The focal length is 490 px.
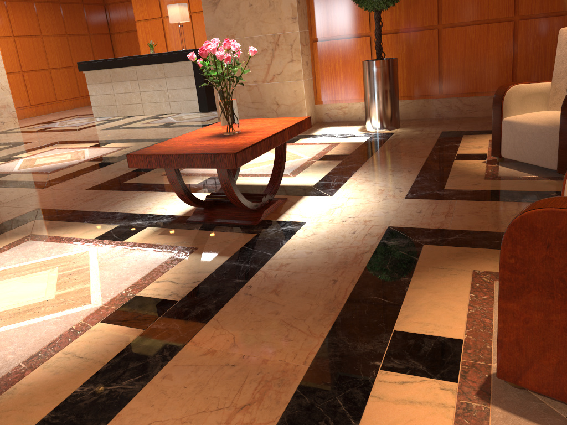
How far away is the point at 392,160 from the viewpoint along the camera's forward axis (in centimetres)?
426

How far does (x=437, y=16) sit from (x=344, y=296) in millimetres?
4620

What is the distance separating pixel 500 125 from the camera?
12.2 feet

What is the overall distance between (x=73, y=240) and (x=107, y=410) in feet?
5.86

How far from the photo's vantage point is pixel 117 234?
10.3 feet

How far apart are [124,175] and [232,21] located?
2.72m

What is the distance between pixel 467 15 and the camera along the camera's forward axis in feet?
18.2

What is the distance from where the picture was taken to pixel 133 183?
4410 millimetres

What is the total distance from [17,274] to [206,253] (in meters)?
1.03

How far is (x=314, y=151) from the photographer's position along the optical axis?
4.90m

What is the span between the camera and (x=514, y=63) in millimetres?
5528

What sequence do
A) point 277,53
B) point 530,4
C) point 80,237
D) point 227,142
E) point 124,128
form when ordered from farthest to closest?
point 124,128
point 277,53
point 530,4
point 80,237
point 227,142

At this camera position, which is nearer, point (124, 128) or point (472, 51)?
point (472, 51)

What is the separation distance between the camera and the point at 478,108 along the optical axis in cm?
583

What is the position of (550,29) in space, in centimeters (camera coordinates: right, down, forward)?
(287, -176, 528)

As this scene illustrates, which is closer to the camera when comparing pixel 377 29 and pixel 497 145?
pixel 497 145

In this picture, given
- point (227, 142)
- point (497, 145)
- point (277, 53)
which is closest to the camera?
point (227, 142)

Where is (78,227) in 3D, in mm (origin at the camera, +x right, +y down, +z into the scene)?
(-1402, 235, 3362)

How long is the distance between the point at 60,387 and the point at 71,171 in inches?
153

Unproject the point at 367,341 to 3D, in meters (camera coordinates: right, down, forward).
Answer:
(0.30, 0.53, 1.76)

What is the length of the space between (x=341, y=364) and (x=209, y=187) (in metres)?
2.56

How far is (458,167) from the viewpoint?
3830 mm
